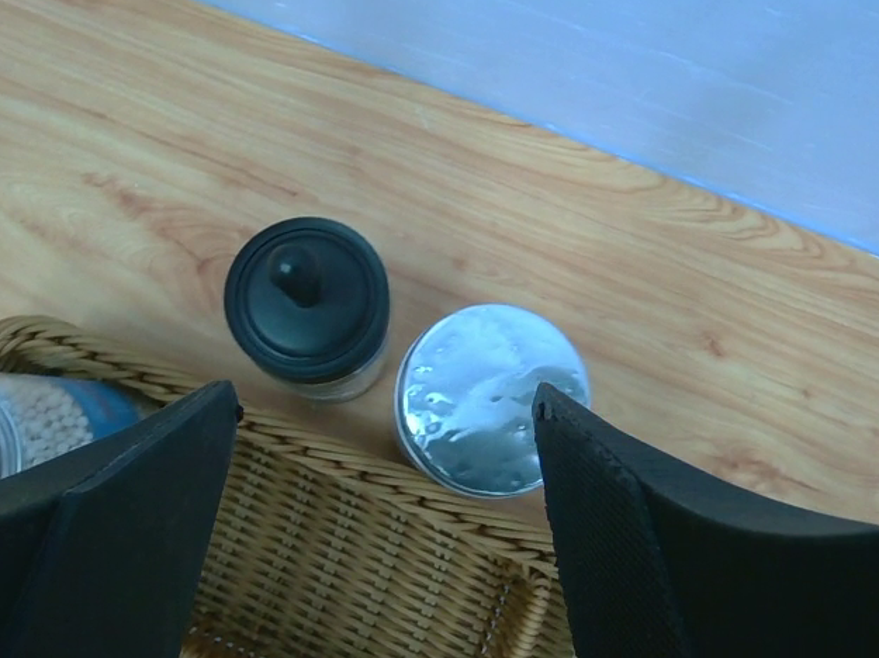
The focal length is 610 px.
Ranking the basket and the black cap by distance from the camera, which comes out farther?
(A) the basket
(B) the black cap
(A) the basket
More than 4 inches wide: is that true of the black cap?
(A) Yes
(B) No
(B) No
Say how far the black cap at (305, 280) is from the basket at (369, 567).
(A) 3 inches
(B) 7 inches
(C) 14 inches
(B) 7 inches
